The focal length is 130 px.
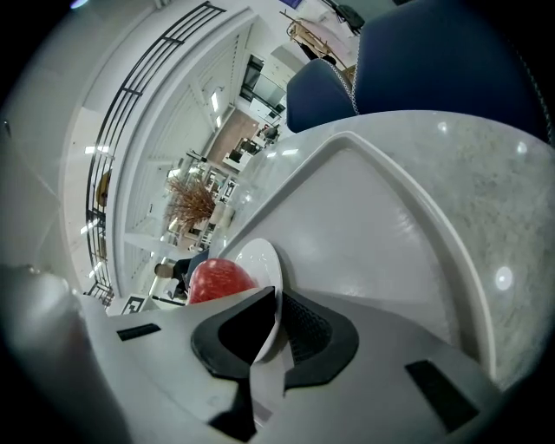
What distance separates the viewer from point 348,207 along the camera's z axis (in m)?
0.100

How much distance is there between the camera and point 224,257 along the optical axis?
324 mm

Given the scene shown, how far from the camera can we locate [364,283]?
2.81 inches

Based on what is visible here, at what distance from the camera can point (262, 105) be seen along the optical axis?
3790 millimetres

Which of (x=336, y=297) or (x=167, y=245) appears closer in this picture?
(x=336, y=297)

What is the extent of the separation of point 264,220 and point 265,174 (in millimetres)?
209

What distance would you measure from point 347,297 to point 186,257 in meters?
2.994

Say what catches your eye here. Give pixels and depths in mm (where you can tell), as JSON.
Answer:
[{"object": "plate", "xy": [259, 256], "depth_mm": 161}, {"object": "apple", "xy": [217, 280]}]

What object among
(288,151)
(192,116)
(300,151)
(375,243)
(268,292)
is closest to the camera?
(375,243)

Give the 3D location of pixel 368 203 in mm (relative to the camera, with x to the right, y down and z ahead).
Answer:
(67, -16, 86)

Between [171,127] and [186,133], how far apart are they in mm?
863

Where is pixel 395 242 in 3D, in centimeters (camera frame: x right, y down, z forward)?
(7.1, 1.1, 6.3)

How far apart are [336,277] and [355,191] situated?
0.235ft

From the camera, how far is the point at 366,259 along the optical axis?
0.076 m

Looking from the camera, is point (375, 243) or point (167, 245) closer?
point (375, 243)

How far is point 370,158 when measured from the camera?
0.085 meters

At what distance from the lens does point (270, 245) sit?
15.4 cm

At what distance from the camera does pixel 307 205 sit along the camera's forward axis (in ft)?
0.467
